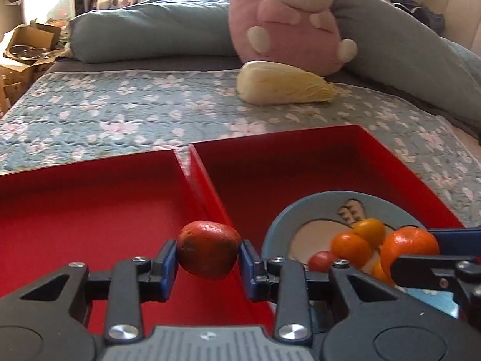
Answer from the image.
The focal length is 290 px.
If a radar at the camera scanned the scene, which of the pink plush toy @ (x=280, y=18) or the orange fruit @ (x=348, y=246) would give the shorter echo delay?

The orange fruit.

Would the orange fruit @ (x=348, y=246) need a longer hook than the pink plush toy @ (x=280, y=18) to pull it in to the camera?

No.

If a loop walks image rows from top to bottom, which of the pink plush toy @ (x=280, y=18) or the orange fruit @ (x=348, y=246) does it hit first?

The pink plush toy.

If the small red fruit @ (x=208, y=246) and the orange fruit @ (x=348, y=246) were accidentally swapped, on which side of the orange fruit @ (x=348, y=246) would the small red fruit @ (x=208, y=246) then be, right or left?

Right.

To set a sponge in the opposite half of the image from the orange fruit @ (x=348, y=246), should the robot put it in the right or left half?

Left.

